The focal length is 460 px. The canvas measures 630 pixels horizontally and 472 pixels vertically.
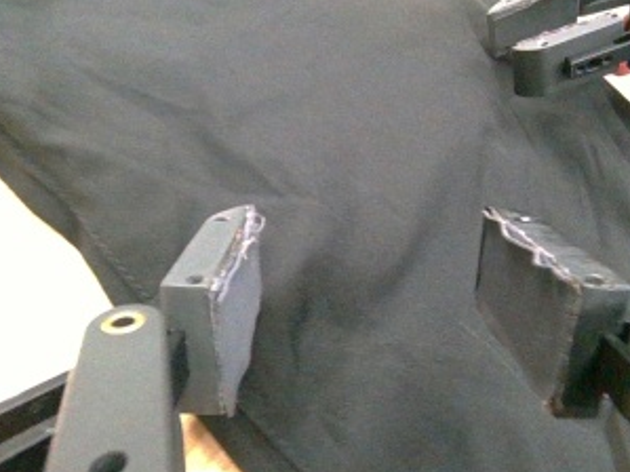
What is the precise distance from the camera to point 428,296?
18.8 centimetres

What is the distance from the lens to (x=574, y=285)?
68mm

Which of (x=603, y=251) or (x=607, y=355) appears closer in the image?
(x=607, y=355)

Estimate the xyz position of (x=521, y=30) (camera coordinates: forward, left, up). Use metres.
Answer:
(0.219, -0.101, 0.100)

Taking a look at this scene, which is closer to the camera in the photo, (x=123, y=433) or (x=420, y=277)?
(x=123, y=433)

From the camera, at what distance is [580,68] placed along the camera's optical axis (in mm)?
189

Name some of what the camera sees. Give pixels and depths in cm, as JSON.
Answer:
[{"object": "dark fabric", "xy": [331, 119], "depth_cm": 21.4}]

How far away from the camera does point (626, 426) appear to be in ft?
0.199

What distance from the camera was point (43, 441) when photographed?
59mm

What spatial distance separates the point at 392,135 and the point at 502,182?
6.2cm

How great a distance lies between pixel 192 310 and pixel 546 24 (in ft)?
0.740

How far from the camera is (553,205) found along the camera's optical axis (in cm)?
23.2

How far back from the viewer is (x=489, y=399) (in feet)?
0.573

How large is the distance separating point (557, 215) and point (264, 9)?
18.4 centimetres

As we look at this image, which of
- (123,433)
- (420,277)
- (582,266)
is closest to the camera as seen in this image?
(123,433)

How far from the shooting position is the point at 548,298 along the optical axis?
74 mm

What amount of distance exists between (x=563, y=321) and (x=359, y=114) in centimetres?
16.7

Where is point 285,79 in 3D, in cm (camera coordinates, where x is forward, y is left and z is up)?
(21.8, 1.4, 7.5)
